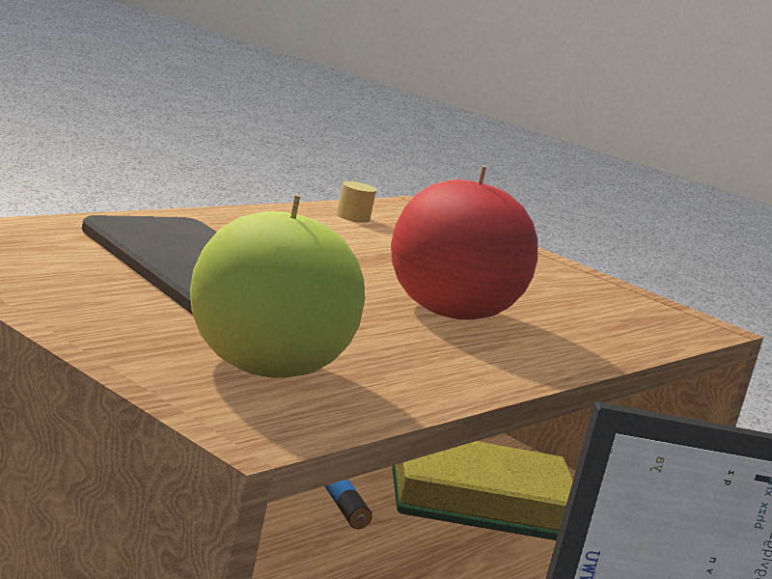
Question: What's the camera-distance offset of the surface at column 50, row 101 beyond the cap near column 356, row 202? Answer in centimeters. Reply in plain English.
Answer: The surface at column 50, row 101 sits 220.8 cm further back.

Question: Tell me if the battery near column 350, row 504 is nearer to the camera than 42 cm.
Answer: no

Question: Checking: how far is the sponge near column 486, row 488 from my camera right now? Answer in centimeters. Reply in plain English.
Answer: About 77.1 cm from the camera.

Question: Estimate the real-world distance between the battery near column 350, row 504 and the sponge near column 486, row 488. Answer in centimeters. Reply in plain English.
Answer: roughly 8.4 cm

